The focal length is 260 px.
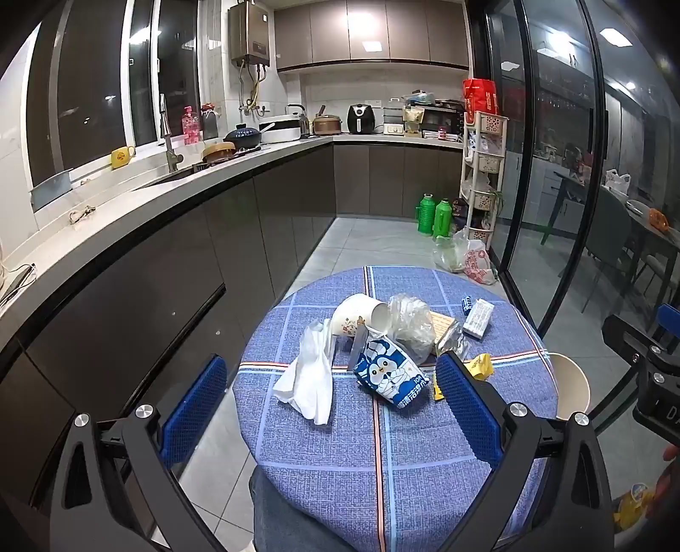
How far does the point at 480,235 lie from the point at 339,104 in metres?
1.966

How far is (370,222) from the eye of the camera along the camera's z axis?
7.919 ft

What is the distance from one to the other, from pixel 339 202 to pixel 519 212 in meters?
1.650

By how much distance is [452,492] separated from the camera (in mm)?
213

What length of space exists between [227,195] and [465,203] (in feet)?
5.660

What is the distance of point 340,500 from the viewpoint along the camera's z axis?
0.738 feet

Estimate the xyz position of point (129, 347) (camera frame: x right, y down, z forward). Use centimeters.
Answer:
(-53.3, 16.5, 50.2)

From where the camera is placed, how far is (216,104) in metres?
1.401

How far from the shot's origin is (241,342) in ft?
3.450

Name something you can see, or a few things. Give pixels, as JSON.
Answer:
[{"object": "crinkled clear plastic bag", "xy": [410, 327]}]

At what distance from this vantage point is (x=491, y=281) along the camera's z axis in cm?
150.6

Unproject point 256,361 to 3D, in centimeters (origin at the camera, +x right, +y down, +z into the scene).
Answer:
(-13.3, 13.0, 41.5)

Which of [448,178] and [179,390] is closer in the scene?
[179,390]

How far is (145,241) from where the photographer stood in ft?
1.767

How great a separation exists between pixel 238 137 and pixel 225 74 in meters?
0.601

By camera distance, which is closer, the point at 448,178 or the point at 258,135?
the point at 258,135

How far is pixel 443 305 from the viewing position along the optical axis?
51.4cm
